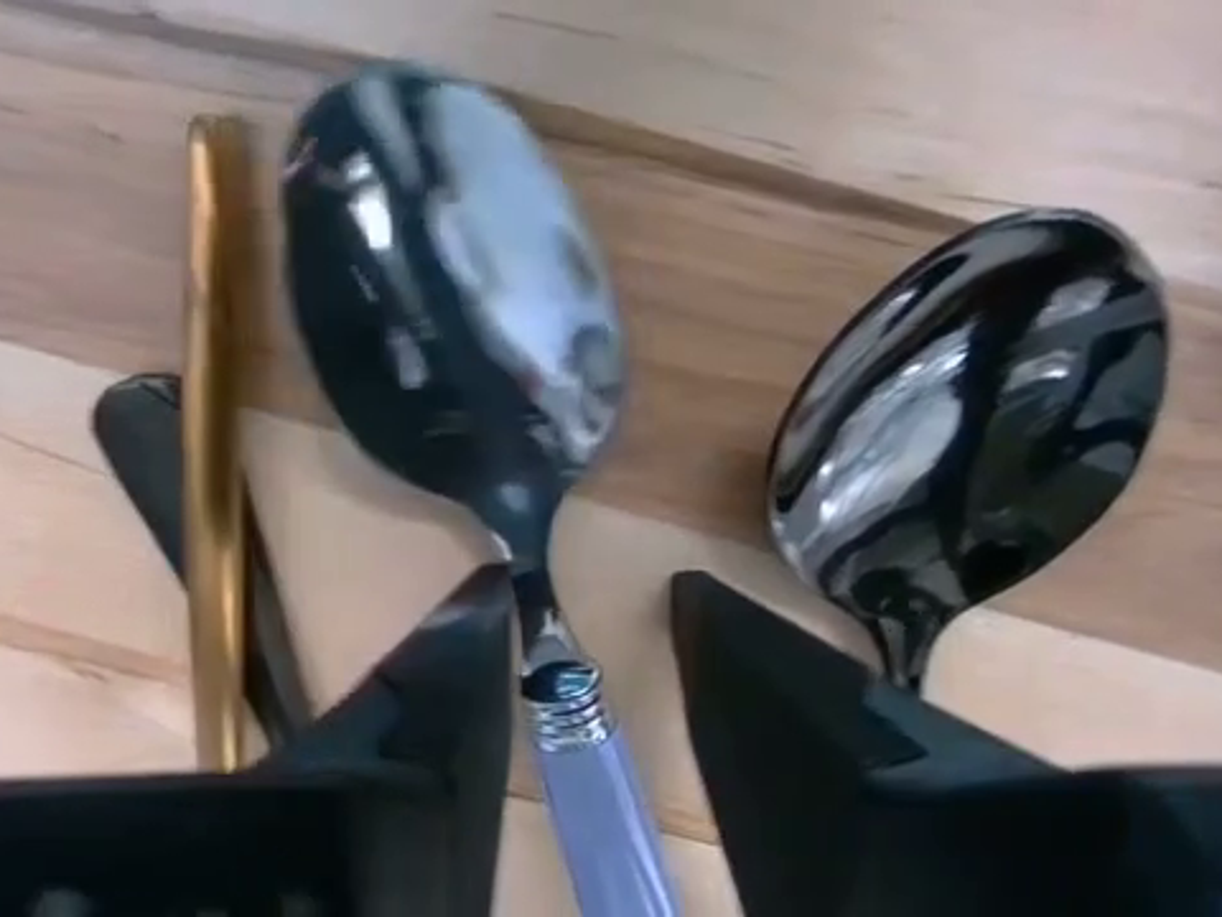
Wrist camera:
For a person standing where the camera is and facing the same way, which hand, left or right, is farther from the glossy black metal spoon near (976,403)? Left.
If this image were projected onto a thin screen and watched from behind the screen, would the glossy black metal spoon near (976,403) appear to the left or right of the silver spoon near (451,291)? Left.
